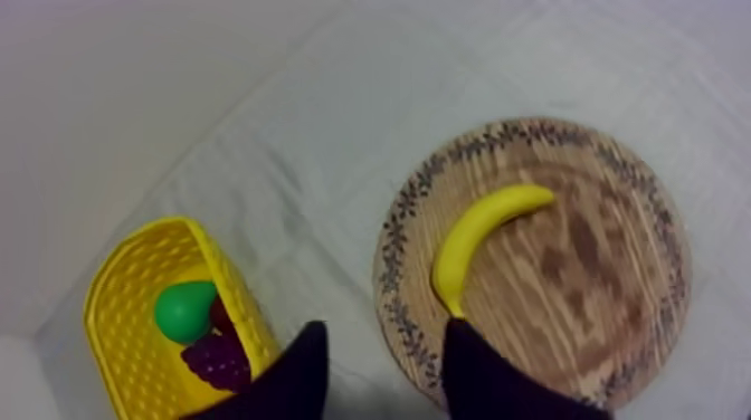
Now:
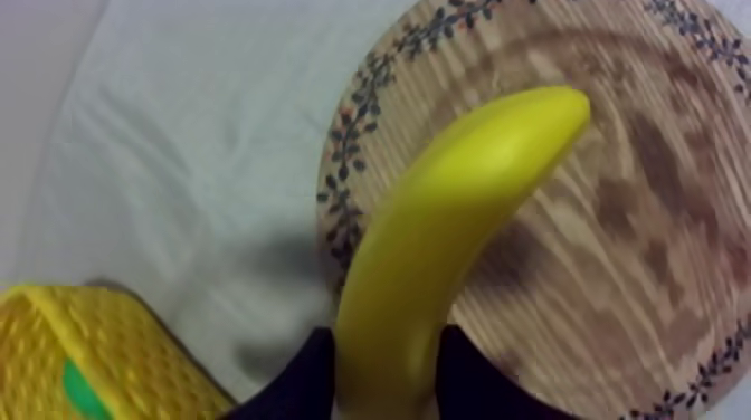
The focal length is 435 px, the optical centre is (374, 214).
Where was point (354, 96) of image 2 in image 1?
[419, 175]
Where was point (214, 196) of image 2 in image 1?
[316, 212]
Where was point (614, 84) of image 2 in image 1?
[566, 195]
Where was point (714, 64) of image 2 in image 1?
[632, 191]
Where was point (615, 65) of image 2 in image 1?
[568, 185]
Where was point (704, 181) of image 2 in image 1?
[614, 259]
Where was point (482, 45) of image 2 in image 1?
[495, 162]
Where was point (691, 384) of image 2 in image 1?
[594, 391]
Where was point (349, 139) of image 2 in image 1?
[410, 197]
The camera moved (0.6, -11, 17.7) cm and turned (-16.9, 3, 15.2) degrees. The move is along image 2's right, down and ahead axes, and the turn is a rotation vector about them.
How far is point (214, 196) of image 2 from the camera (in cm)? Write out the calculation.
Match in image 1: (316, 212)
Lens distortion: too large to triangulate
Depth by eye ≈ 29.8 cm
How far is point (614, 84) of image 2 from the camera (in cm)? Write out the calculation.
Match in image 1: (566, 195)
Lens distortion: too large to triangulate
Depth by eye ≈ 22.4 cm
